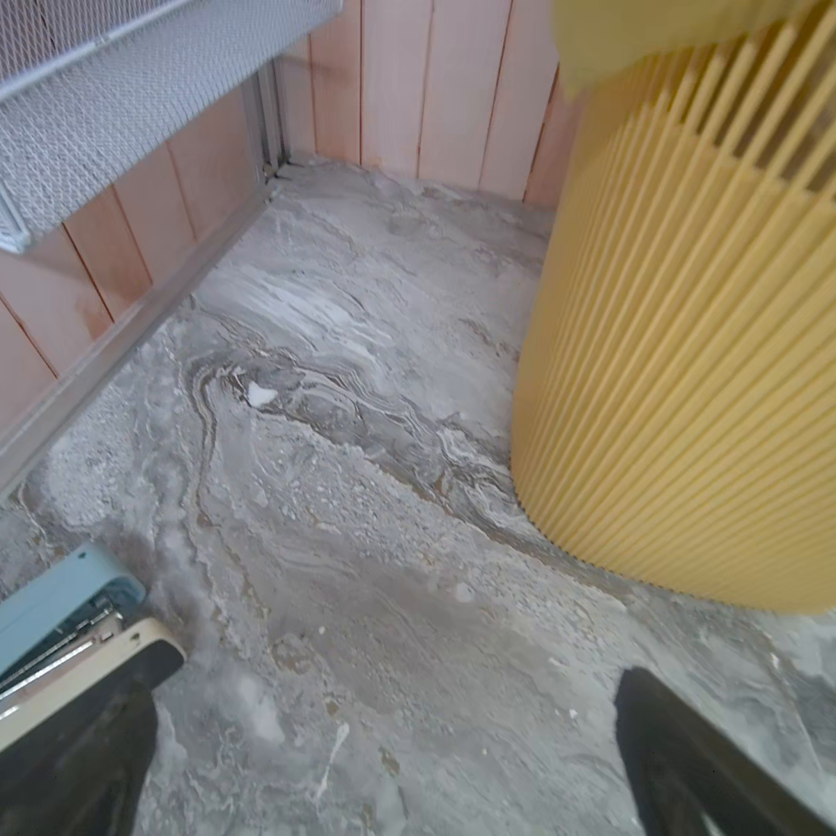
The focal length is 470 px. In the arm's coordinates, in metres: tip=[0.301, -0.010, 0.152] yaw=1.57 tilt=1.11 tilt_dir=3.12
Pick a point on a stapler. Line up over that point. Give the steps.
Stapler: pixel (11, 736)
Where the gripper would land: (370, 762)
Error right in the picture: about -0.137 m
Error up in the picture: about 0.006 m
Picture right, in the arm's axes = (cos(yaw), sin(yaw)) = (cos(1.57), sin(1.57)) = (0.001, 1.000)
Picture up, in the arm's axes = (-sin(yaw), cos(yaw)) = (-1.000, 0.001)
Move = error right * picture right + error up * picture up = -0.137 * (0.001, 1.000) + 0.006 * (-1.000, 0.001) = (-0.006, -0.137) m
Goal = tip + move = (0.301, -0.010) + (-0.006, -0.137) = (0.295, -0.147) m
Length of the move = sqrt((-0.006)^2 + (-0.137)^2) = 0.137 m
Already lined up (within 0.02 m)? 0.137 >= 0.02, so no
